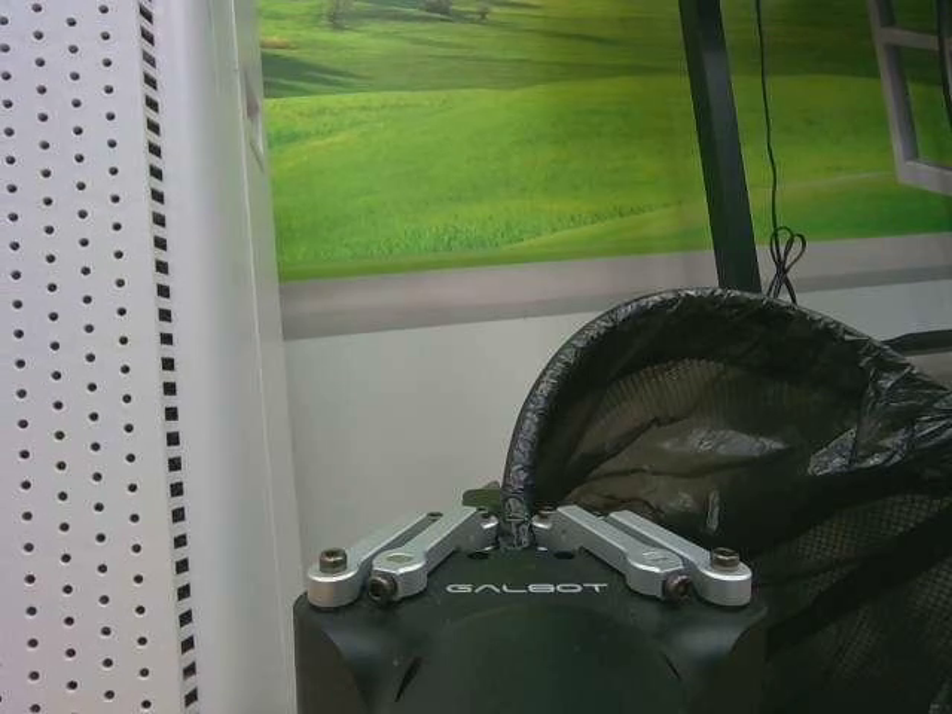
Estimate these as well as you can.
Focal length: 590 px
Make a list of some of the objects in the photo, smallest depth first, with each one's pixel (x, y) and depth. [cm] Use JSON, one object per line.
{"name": "white perforated metal panel", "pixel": [95, 594], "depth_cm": 30.1}
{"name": "black metal pole", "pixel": [708, 69], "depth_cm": 80.6}
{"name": "green landscape wall picture", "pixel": [403, 136], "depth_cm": 86.7}

